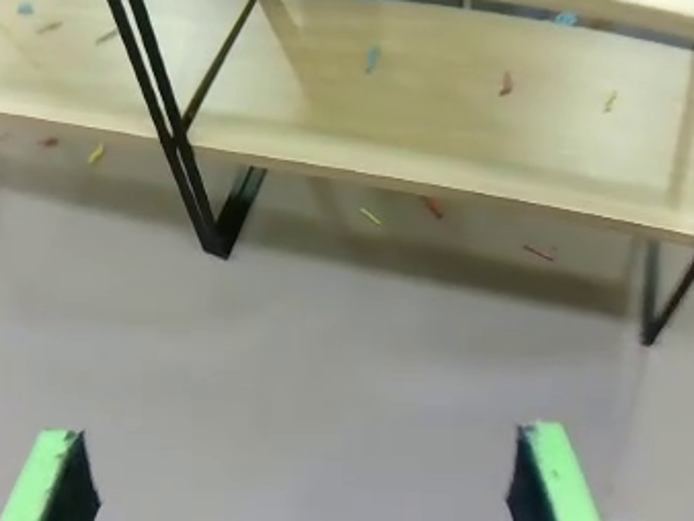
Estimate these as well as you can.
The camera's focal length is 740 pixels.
What's the depth of point column 173, row 331 in this frame? 25.6 in
How much distance separates the camera from point column 208, row 44? 24.1 in
Guess how far point column 9, row 427 is from the lens. 23.9 in
Estimate how far from the lens point column 23, row 42 is. 25.2 in
